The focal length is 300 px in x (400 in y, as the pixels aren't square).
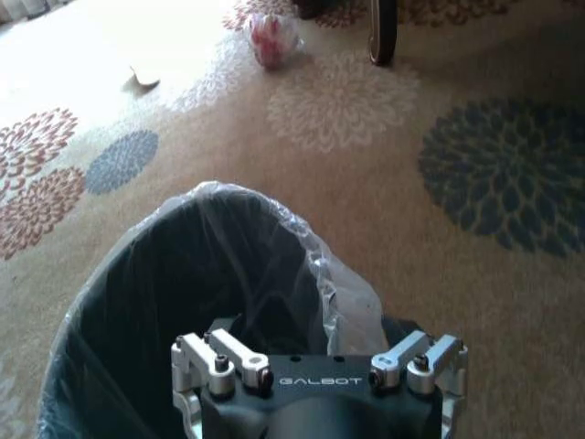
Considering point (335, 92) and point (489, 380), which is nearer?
point (489, 380)

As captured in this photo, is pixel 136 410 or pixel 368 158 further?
pixel 368 158

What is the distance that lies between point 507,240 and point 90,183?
106.7 centimetres

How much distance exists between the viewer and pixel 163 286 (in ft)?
0.92

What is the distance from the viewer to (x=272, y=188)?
2.282 feet

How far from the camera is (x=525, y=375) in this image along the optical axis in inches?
14.98

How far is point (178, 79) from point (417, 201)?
3.412 feet

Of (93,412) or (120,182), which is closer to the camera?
(93,412)

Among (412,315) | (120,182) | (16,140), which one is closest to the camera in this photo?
(412,315)

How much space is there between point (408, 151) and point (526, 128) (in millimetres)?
239

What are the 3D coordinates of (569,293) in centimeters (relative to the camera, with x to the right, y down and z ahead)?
(38.6, 7.2, 42.4)

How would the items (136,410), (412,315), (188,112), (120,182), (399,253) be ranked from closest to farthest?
(136,410)
(412,315)
(399,253)
(120,182)
(188,112)

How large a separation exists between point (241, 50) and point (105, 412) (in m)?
1.20

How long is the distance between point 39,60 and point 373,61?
2151mm

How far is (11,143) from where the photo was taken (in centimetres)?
121.1

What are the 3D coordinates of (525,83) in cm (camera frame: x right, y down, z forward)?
(54.0, -25.3, 70.4)

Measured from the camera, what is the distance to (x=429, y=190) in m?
0.59

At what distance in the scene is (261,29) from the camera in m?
0.98

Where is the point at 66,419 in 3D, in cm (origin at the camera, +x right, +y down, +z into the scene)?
(-16.0, 10.0, 20.4)

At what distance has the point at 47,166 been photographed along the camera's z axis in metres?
1.03

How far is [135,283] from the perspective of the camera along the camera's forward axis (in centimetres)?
26.8

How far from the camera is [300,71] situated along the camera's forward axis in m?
1.00
